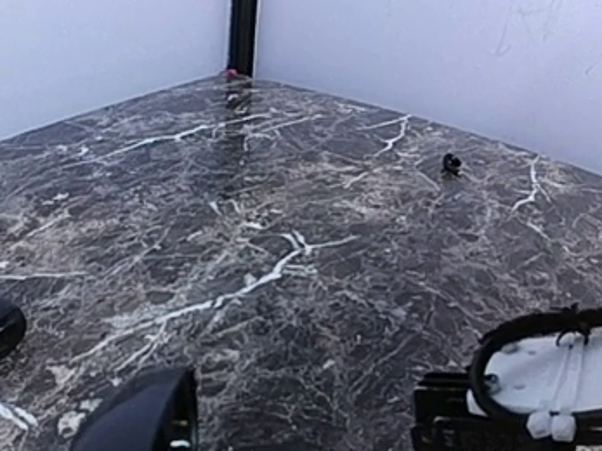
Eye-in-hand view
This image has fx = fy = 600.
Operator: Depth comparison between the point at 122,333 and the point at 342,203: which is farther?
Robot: The point at 342,203.
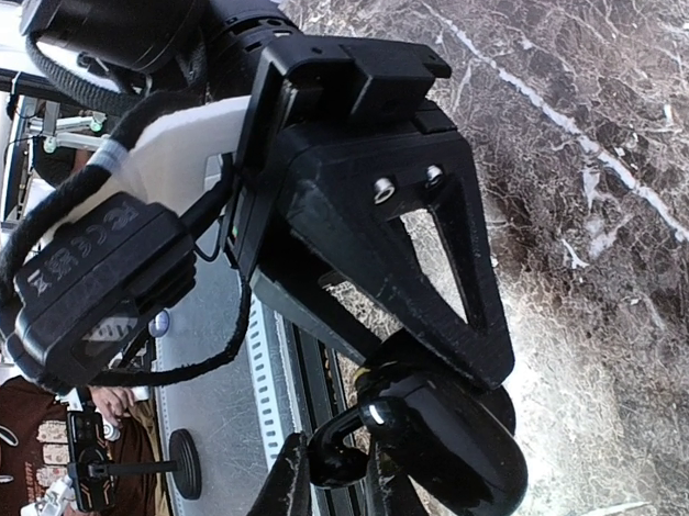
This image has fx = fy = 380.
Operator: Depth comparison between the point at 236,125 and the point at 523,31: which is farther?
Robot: The point at 523,31.
